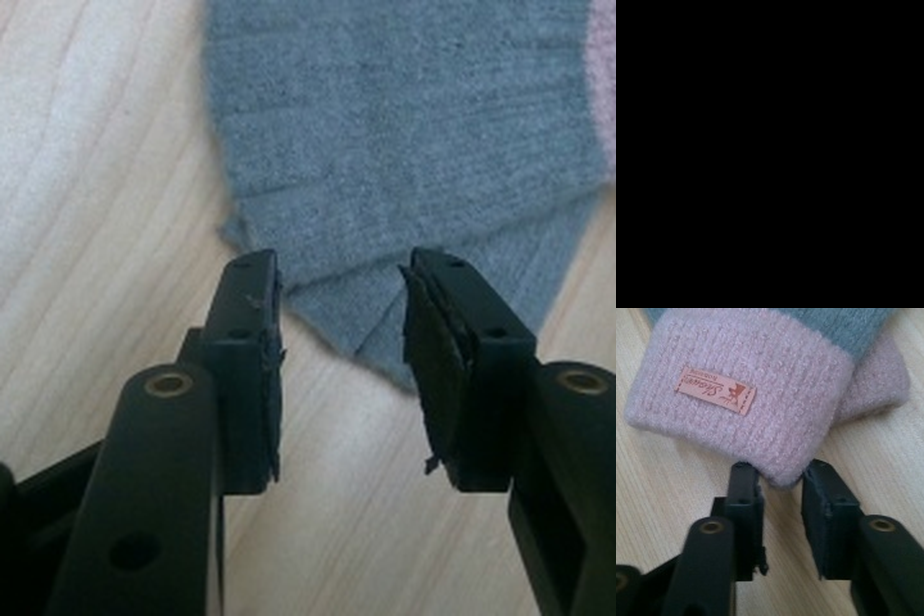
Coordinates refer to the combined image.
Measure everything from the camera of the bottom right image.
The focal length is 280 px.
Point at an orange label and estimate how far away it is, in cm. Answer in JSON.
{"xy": [716, 389], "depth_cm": 10.5}
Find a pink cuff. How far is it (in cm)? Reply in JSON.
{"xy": [754, 404], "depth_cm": 10.5}
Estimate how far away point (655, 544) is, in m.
0.132
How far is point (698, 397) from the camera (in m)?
0.106
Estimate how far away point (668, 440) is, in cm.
13.6
